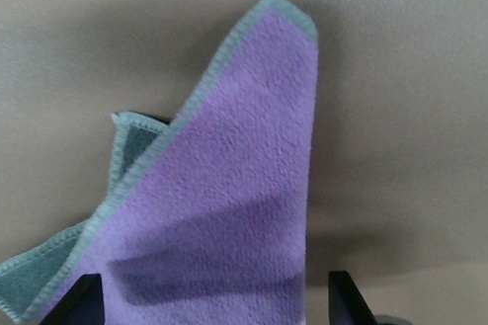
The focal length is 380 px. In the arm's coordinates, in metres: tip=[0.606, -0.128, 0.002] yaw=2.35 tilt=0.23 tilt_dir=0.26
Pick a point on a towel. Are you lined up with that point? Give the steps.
Towel: pixel (195, 238)
Where the gripper would land: (217, 275)
Gap right in the picture ~ -0.005 m
Gap up in the picture ~ 0.026 m
Picture right, in the arm's axes = (cos(yaw), sin(yaw)) = (cos(2.35), sin(2.35)) = (-0.703, 0.711)
Picture up, in the arm's axes = (-sin(yaw), cos(yaw)) = (-0.711, -0.703)
Move = gap right * picture right + gap up * picture up = -0.005 * (-0.703, 0.711) + 0.026 * (-0.711, -0.703) = (-0.015, -0.022) m
Target = tip + move = (0.606, -0.128) + (-0.015, -0.022) = (0.591, -0.150) m
Distance to move = sqrt((-0.015)**2 + (-0.022)**2) = 0.027 m
Lined up (within 0.02 m)? 0.027 >= 0.02, so no
